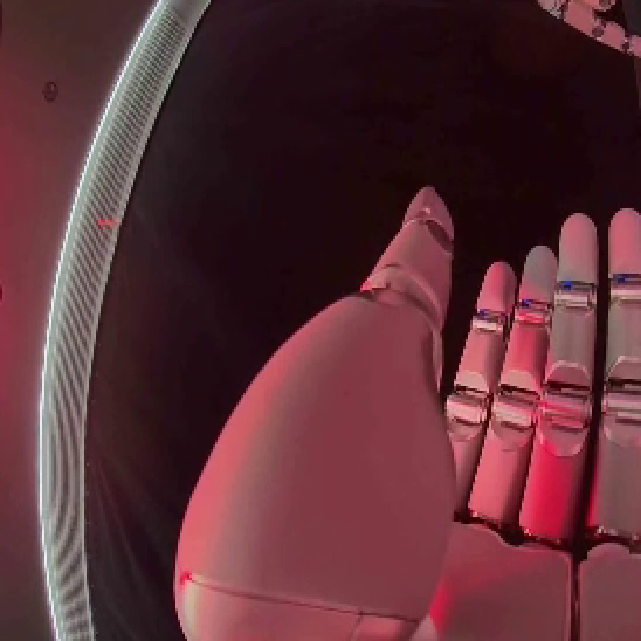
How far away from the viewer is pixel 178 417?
78.2cm

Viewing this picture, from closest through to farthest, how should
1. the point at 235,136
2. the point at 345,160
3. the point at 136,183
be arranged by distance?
1. the point at 345,160
2. the point at 235,136
3. the point at 136,183

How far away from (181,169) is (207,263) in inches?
12.23

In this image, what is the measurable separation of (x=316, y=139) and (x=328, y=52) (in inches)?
8.25

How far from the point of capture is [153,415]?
84.0 centimetres

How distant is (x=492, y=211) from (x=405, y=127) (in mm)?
219

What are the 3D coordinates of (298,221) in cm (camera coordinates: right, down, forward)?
(-4.9, -16.1, 64.9)

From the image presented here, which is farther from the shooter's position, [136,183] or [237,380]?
[136,183]

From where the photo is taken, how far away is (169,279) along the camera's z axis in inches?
33.57

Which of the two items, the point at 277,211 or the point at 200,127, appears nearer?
the point at 277,211

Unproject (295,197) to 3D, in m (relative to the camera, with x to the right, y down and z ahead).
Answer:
(-0.056, -0.204, 0.660)

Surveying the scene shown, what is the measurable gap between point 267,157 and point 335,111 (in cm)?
18.0

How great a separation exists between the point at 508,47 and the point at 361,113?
320mm

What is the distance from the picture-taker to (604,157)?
0.352m

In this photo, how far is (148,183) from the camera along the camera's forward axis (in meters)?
1.000

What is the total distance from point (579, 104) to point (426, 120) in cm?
28.5

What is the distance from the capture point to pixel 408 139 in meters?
0.547

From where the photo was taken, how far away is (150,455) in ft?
2.743

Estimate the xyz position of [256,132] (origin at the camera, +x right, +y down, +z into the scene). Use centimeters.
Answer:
(-17.4, -37.0, 75.5)

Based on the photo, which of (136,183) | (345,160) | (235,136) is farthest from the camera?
(136,183)

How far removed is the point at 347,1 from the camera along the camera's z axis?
2.259 feet

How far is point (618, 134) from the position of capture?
13.34 inches
